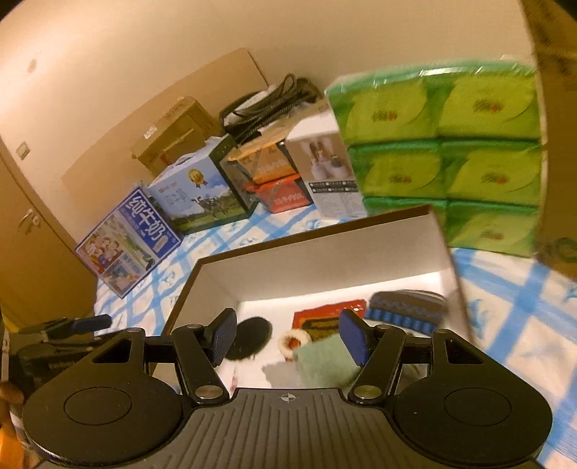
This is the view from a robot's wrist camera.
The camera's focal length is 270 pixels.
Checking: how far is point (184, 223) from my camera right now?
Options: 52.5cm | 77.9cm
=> 77.9cm
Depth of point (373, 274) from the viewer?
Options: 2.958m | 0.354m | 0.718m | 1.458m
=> 0.354m
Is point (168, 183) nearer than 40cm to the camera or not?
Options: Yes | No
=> No
